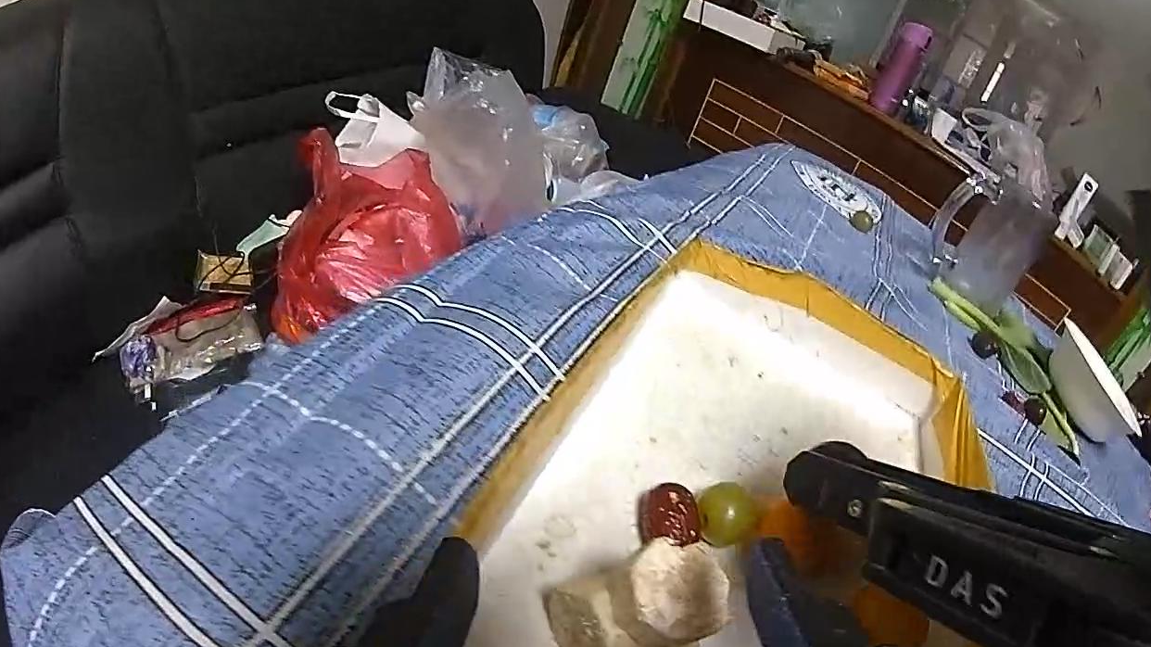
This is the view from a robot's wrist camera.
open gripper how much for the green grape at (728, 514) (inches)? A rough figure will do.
1
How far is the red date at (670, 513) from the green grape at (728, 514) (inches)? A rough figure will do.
1
